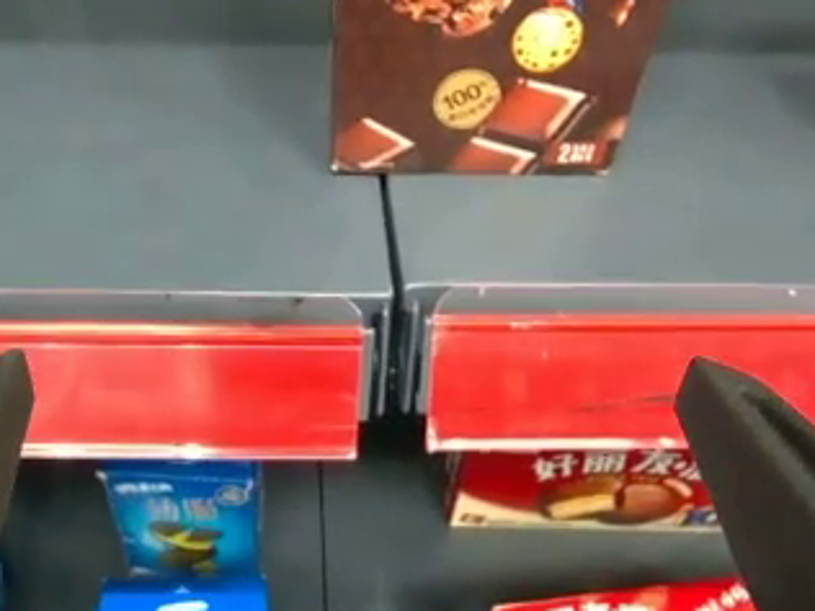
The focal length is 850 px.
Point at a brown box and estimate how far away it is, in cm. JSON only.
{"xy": [496, 32], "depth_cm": 22.8}
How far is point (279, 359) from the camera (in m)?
0.229
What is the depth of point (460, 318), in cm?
22.6
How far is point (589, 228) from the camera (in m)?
0.248
